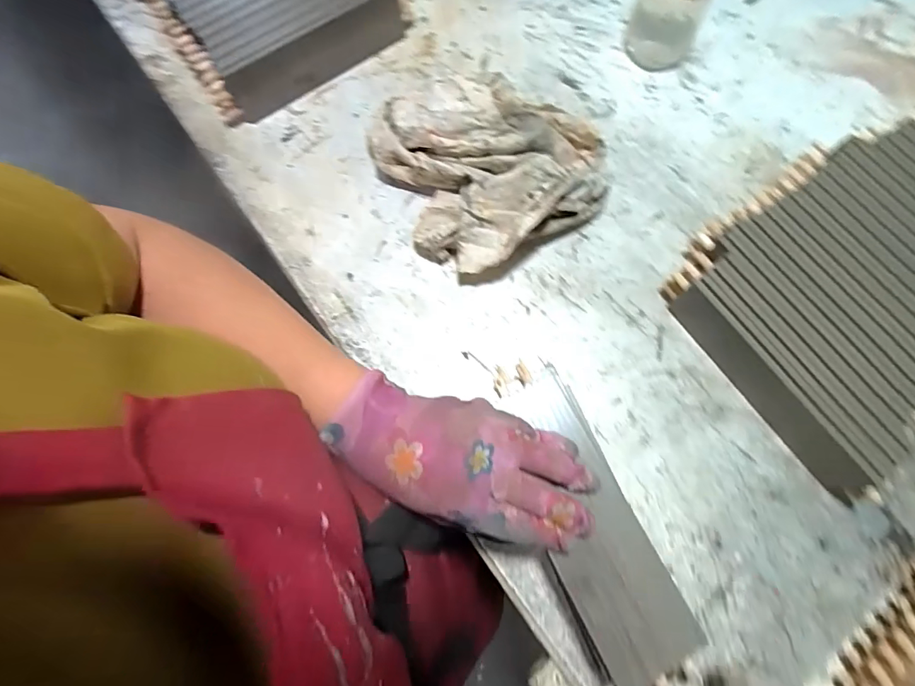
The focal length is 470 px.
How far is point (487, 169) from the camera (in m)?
0.414
